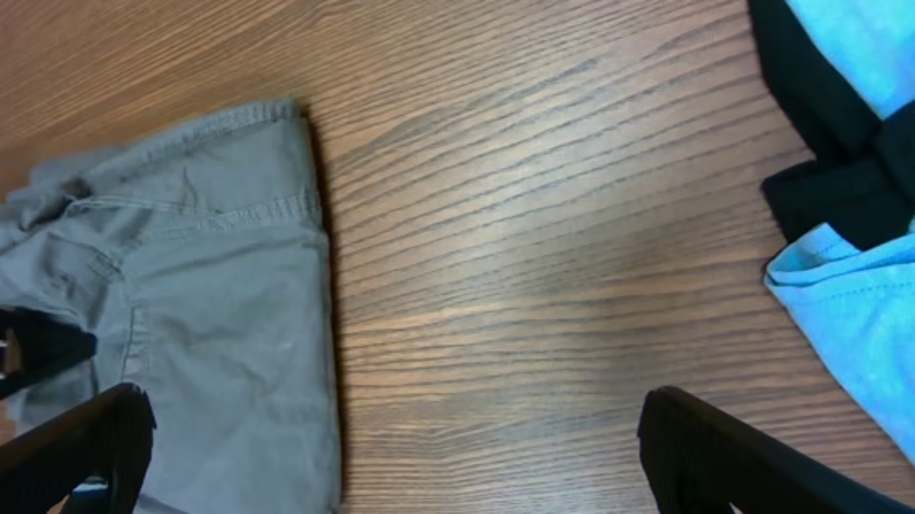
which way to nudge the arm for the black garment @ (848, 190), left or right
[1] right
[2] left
1
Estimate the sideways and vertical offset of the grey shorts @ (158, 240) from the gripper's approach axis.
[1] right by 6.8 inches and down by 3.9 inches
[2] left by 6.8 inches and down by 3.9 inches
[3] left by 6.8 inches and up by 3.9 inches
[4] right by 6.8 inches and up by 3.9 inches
2
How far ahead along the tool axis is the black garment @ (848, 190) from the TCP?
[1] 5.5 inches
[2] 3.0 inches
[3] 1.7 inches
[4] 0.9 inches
1
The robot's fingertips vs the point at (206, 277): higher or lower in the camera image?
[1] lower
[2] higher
1
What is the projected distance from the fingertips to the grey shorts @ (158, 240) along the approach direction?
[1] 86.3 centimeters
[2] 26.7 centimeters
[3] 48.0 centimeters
2
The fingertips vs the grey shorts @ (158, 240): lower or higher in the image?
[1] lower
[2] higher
1
